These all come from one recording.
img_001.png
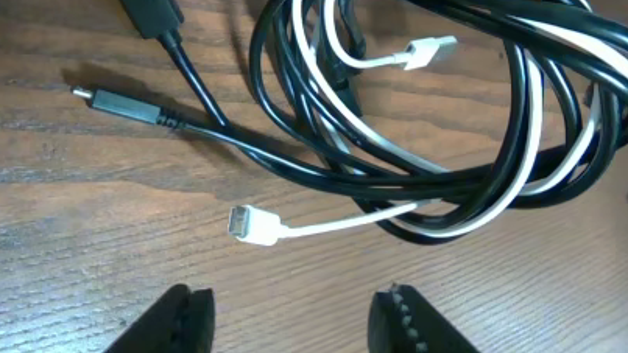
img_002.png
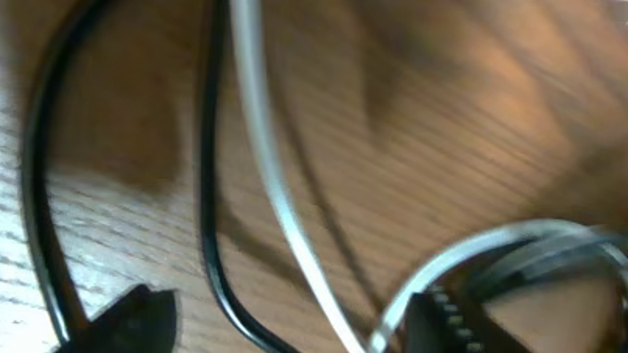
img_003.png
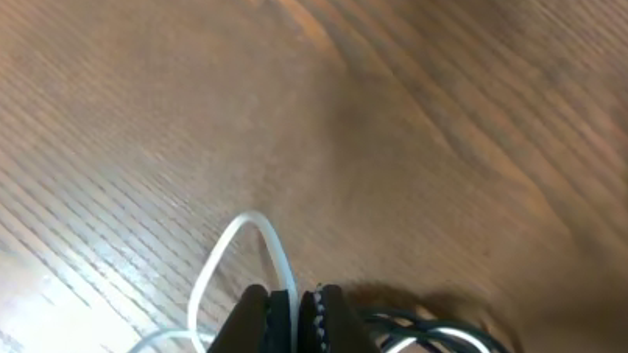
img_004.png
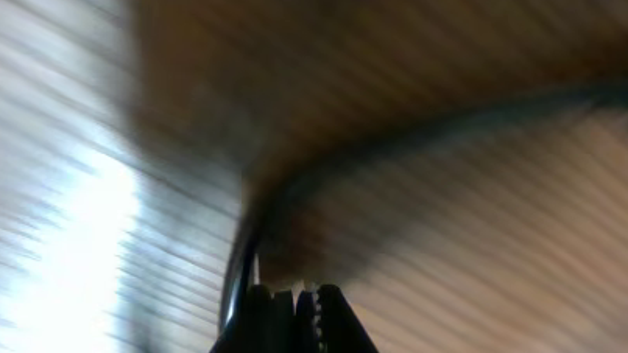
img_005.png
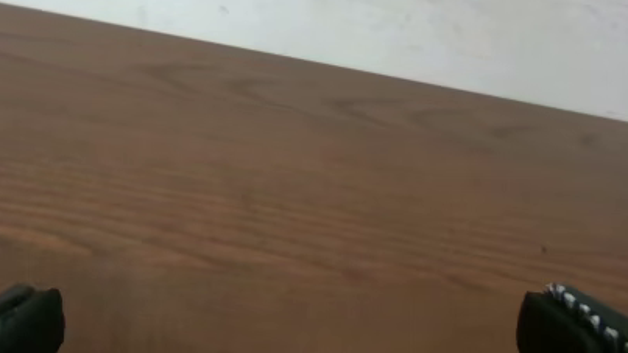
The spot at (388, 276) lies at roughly 14.1 in from the camera.
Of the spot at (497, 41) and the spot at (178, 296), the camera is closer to the spot at (178, 296).
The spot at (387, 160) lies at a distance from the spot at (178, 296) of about 9.8 in.
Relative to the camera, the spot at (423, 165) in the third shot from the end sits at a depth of 11.2 in.
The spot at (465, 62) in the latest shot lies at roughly 25.7 in from the camera.
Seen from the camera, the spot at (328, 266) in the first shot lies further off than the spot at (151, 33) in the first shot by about 2.5 in.
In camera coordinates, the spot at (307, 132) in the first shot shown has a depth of 7.5 in.
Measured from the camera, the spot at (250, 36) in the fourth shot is 2.9 in away.
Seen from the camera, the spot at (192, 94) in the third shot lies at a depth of 10.5 in.
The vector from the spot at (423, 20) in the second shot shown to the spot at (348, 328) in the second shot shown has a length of 3.5 in.
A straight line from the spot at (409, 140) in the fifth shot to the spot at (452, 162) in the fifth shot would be 1.9 in long.
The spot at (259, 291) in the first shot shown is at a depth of 8.0 in.
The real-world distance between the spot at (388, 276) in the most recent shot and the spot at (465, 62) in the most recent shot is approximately 15.4 in.
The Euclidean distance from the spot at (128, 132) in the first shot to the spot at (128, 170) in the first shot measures 0.5 in.
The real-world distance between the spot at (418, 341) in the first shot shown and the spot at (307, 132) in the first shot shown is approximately 4.9 in.
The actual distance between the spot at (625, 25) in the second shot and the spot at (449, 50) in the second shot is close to 2.5 in.
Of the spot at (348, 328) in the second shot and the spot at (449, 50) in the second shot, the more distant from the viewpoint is the spot at (348, 328) in the second shot.
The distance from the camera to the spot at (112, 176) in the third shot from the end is 10.4 in.
